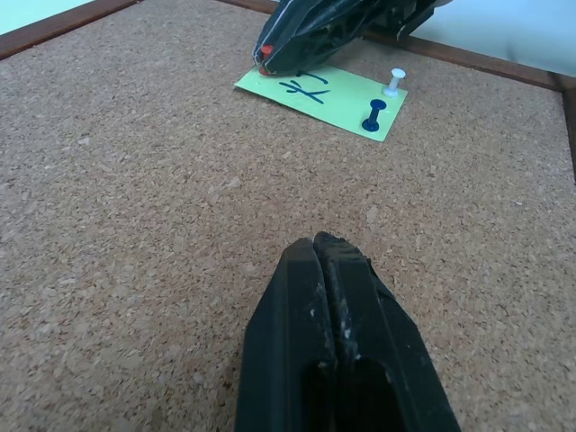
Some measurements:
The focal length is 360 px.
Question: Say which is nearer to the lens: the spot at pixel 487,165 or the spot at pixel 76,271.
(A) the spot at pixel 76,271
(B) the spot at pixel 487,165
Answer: A

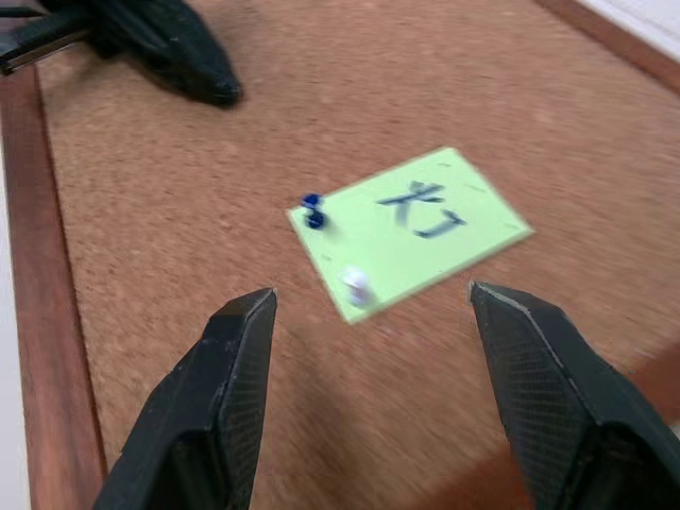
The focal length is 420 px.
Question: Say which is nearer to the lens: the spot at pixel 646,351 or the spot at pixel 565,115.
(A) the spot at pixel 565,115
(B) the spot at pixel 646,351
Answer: B

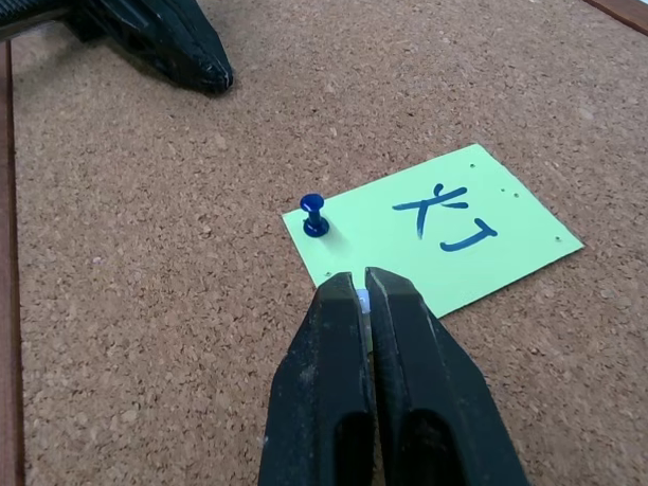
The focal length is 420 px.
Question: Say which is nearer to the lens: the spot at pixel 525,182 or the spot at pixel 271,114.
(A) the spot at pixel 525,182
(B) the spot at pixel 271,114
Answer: A

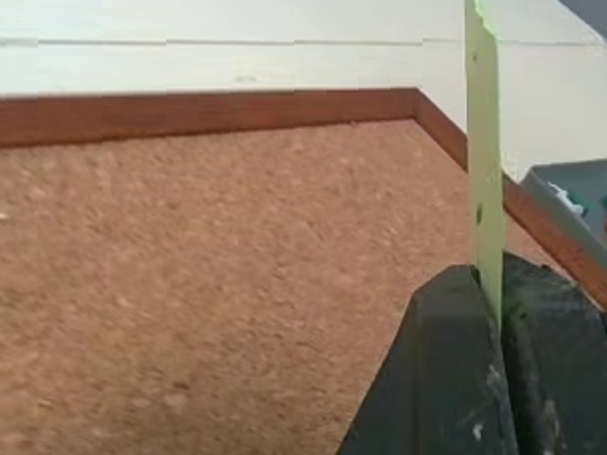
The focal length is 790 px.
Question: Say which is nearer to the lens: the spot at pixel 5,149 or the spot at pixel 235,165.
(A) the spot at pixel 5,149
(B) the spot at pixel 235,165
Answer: A

